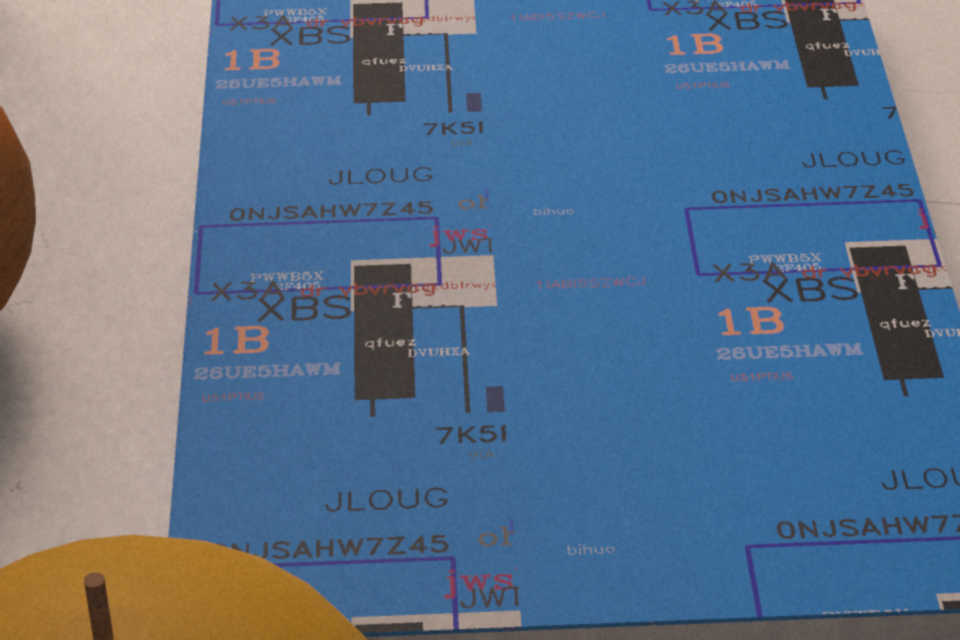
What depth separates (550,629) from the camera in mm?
385

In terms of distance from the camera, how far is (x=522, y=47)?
514mm

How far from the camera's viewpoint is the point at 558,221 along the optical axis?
46.6cm

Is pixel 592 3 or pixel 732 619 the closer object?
pixel 732 619

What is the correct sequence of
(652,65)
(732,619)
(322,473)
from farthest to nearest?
(652,65) → (322,473) → (732,619)

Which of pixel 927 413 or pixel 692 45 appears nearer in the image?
pixel 927 413

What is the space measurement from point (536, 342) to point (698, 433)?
0.037 meters

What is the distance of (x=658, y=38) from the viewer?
1.692 feet

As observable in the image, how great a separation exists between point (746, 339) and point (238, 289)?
9.3 centimetres

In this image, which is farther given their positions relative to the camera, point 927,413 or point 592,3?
point 592,3

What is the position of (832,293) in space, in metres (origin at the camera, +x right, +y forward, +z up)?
(0.064, 0.448, 0.005)

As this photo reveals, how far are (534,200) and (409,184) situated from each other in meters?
0.025

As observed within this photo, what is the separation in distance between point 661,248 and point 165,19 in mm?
150

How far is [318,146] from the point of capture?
487 millimetres

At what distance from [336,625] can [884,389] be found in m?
0.141

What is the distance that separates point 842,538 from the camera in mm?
398

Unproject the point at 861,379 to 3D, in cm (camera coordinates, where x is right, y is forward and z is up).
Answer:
(6.6, 42.9, -1.0)

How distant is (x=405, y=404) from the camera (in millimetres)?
426

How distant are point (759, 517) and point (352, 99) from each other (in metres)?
0.143

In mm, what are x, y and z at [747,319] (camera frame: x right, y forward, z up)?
(48, 443, 0)

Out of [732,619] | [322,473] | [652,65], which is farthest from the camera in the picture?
[652,65]

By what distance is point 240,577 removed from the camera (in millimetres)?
318

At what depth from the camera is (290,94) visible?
0.501 metres
